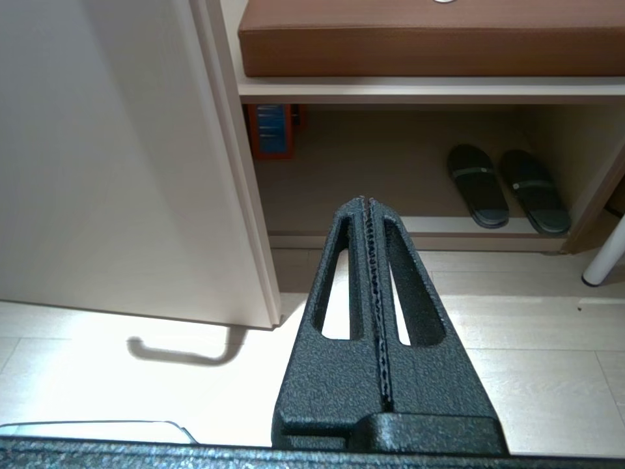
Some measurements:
Depth-wise, of the spot at [114, 402] and the spot at [551, 57], the nearer is the spot at [551, 57].
distance from the spot at [521, 200] to the spot at [291, 182] is roughly 57.0 centimeters
The spot at [291, 182] sits 111.6 centimeters from the camera.
Of the spot at [512, 413] and the spot at [134, 320], the more distant from the viewpoint is the spot at [134, 320].
The spot at [521, 200] sits 98.6 centimeters from the camera.
In this image, the depth of the spot at [551, 210] is roughly 93.9 centimeters.
The 3D distance between the spot at [134, 320] and the spot at [551, 210] comes to 96.8 centimeters.
